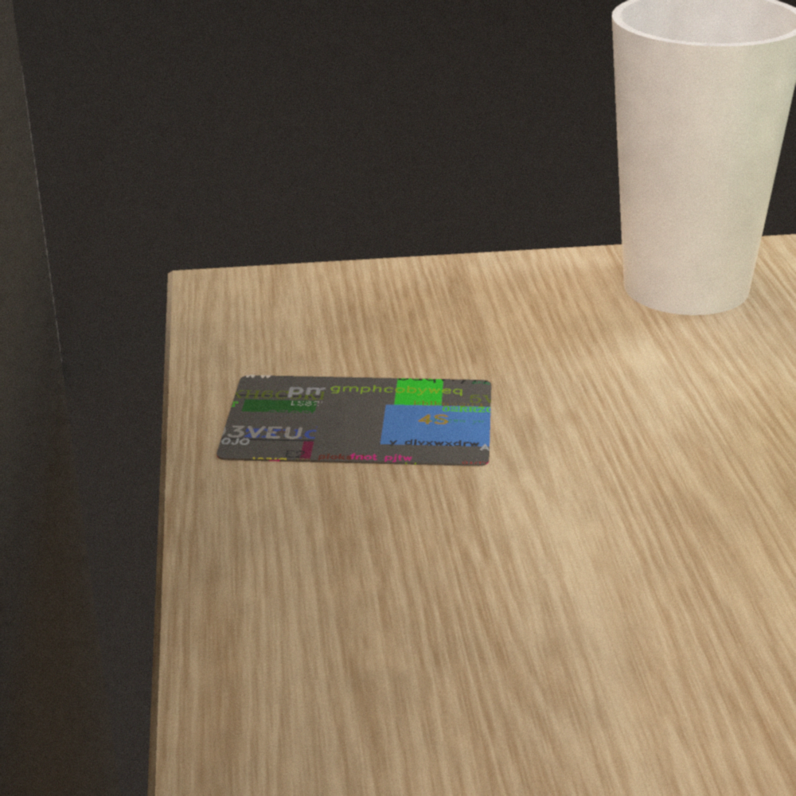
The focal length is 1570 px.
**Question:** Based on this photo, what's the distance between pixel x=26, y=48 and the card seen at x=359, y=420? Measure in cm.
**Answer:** around 302.7 centimeters

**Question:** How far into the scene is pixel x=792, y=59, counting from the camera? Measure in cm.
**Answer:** around 53.2 centimeters

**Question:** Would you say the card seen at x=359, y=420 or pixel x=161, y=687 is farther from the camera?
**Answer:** the card seen at x=359, y=420

